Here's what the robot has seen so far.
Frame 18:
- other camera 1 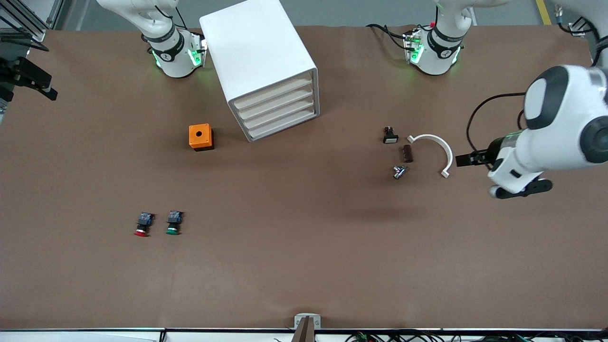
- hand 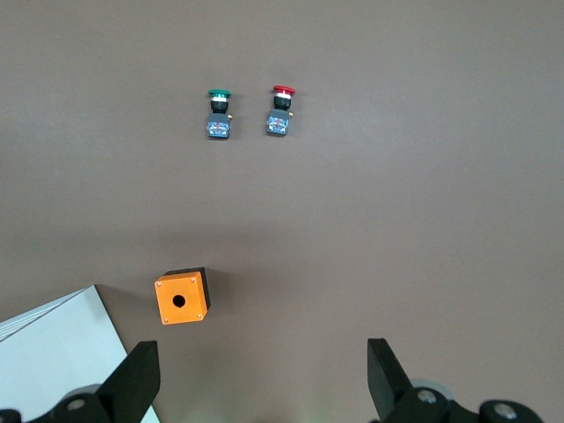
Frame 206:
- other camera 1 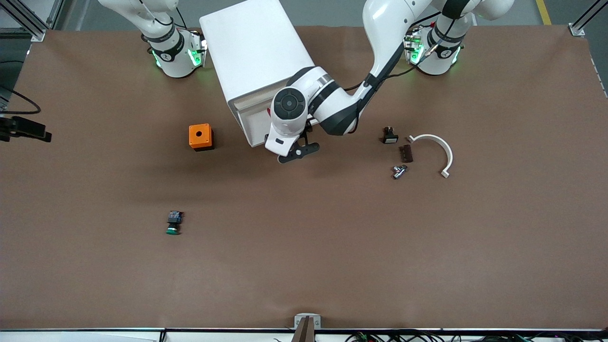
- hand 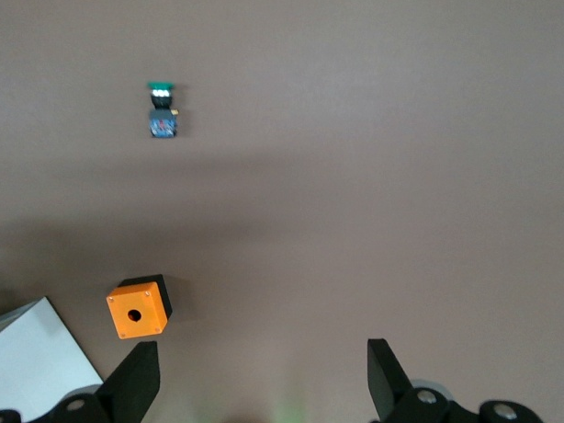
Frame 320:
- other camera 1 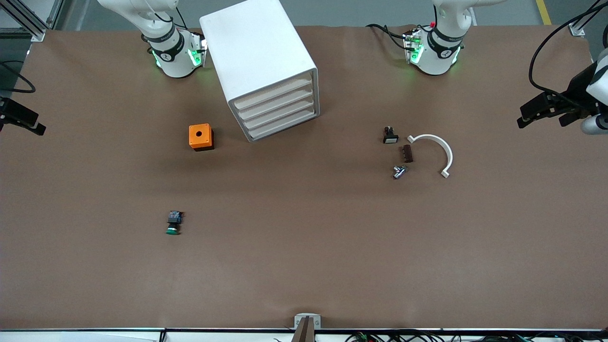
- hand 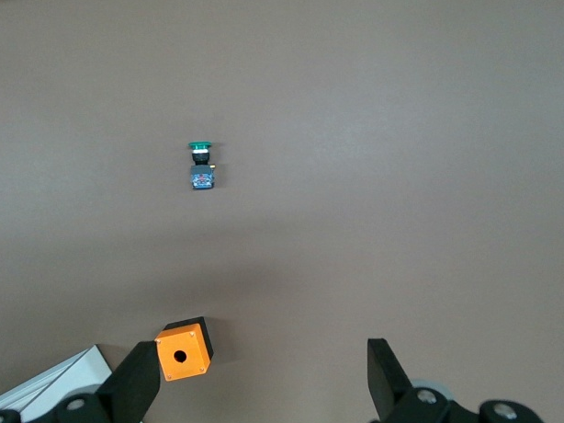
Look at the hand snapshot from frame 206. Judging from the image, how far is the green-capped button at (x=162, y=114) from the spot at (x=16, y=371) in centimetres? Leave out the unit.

43

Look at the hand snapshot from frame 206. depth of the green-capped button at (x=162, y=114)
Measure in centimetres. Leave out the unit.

53

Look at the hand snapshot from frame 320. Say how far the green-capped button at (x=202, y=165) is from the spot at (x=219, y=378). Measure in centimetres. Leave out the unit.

40

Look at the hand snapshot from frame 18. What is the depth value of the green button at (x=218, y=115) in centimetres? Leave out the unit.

60

